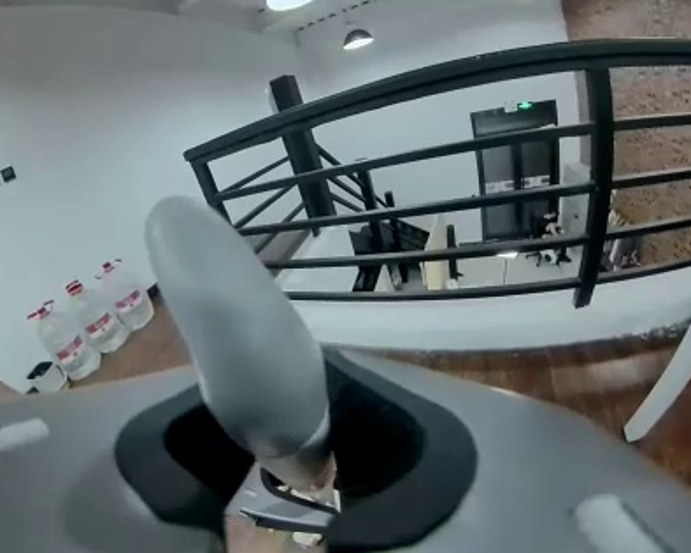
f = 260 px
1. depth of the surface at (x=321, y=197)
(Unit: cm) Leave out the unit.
200.7
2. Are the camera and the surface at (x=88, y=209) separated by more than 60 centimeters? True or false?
true
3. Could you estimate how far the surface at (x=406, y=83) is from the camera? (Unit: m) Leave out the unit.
0.593
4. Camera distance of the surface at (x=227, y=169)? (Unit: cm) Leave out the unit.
272.9
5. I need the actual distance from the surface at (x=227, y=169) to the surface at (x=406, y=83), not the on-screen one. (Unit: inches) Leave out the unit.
108.2
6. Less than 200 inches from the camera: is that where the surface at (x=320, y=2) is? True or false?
true
